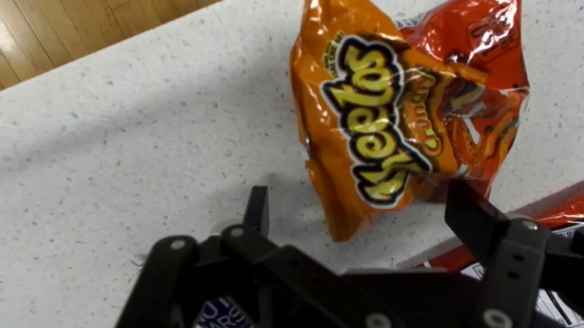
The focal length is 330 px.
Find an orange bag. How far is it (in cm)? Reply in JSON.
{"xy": [412, 90], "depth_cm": 11.7}
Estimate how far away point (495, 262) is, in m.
0.087
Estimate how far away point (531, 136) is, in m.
0.181
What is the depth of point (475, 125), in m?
0.133
